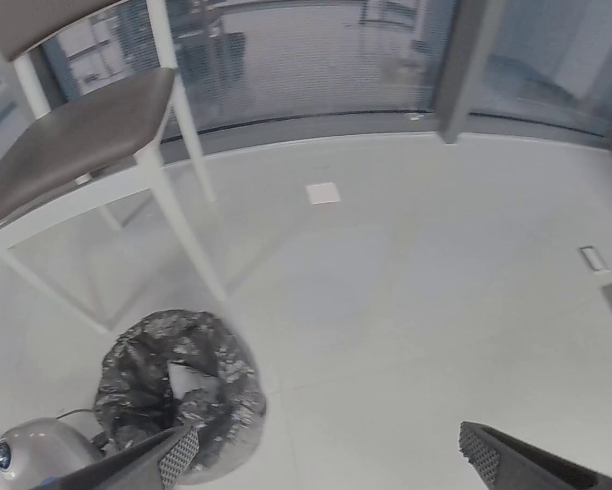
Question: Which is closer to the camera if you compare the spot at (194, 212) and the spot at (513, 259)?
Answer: The spot at (513, 259)

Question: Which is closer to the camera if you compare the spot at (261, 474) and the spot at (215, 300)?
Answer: The spot at (261, 474)

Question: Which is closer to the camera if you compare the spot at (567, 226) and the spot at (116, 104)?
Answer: The spot at (116, 104)

